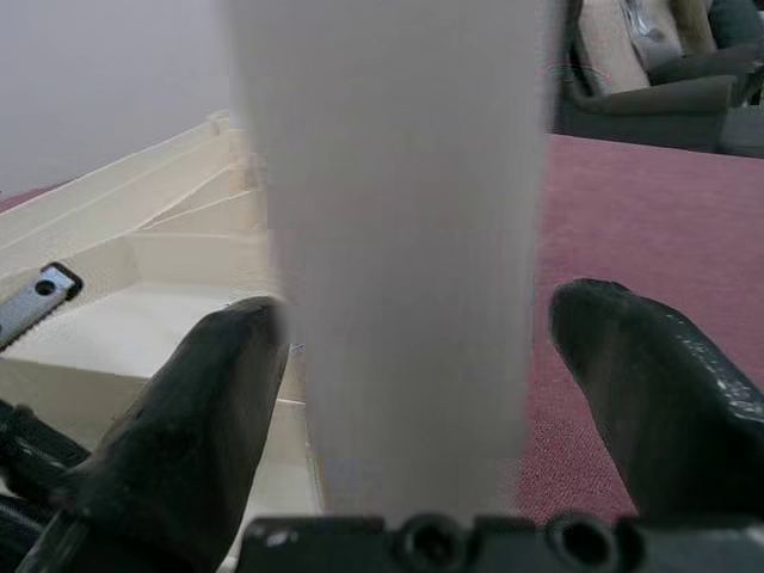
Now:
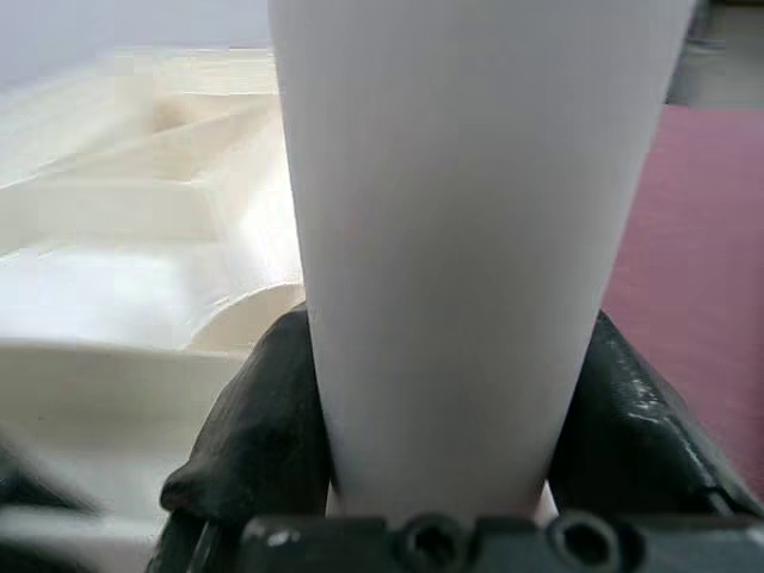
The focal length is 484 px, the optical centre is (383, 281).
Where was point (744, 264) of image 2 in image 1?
out of view
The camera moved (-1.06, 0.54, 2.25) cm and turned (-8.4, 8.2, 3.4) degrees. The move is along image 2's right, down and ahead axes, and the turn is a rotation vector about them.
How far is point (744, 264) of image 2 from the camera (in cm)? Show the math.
In image 1: out of view, so can't triangulate
Depth ≈ 23.2 cm
